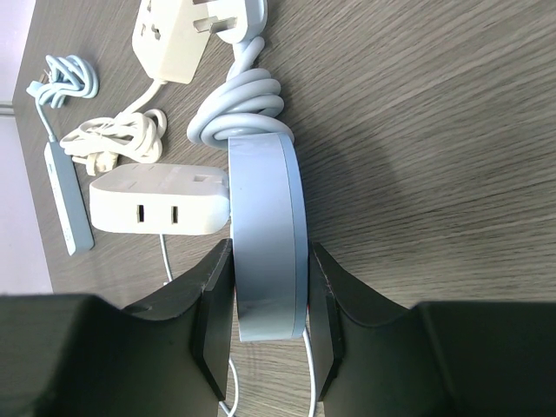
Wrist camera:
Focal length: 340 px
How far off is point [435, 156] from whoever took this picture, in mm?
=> 149 mm or so.
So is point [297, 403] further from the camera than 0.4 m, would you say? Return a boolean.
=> false
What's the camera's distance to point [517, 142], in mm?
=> It's 127 mm away.
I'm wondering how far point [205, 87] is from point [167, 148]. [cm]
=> approx 8.0 cm
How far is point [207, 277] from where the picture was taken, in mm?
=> Around 97 mm.
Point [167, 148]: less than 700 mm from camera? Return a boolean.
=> true
